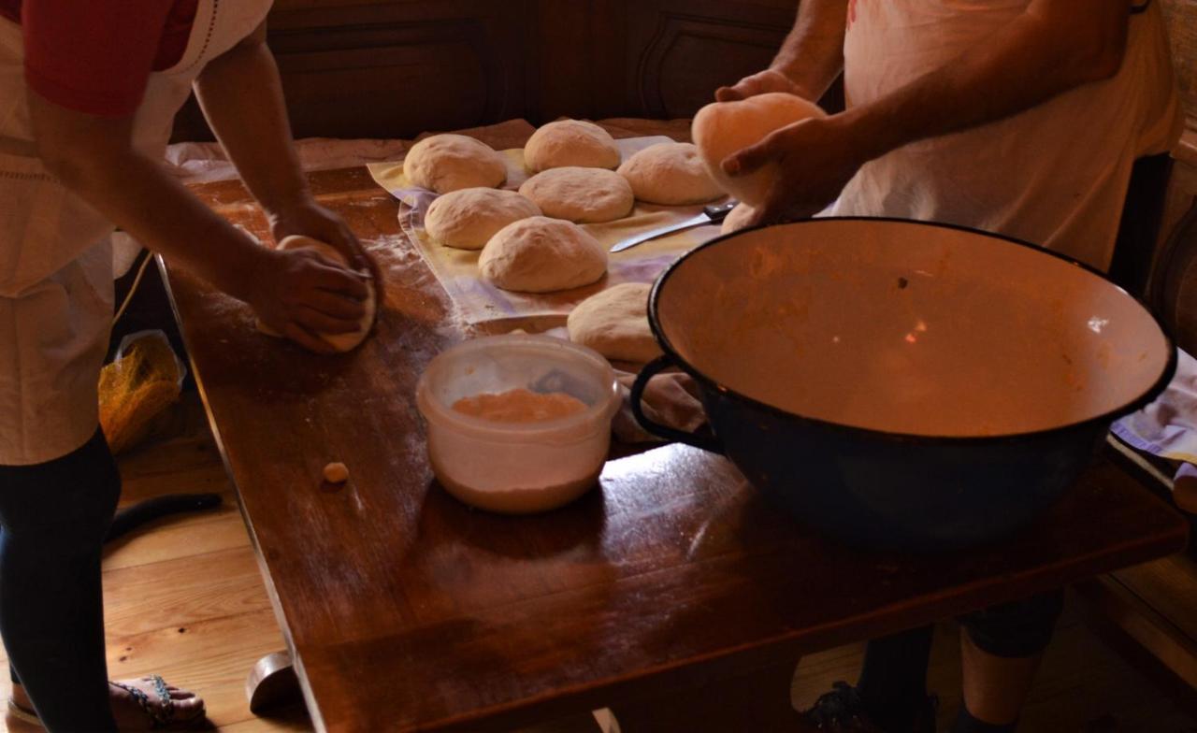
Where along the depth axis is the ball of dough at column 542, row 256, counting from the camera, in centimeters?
Approximately 185.4 cm.
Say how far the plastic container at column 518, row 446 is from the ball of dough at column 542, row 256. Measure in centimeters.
Around 55.9 cm, point to point.
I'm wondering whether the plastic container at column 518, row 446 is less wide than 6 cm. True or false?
false
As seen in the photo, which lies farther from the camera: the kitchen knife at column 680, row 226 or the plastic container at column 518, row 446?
The kitchen knife is more distant.
